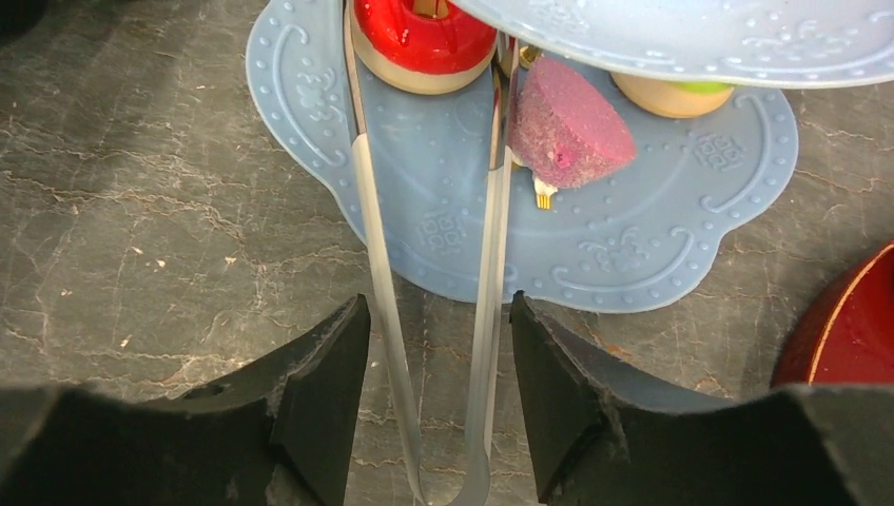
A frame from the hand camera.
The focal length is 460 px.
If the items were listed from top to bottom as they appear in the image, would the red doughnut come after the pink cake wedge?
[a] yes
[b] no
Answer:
[b] no
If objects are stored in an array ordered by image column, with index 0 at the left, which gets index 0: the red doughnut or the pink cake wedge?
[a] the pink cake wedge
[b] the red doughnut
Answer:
[b] the red doughnut
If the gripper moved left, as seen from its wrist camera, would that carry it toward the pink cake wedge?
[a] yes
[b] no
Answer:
[b] no
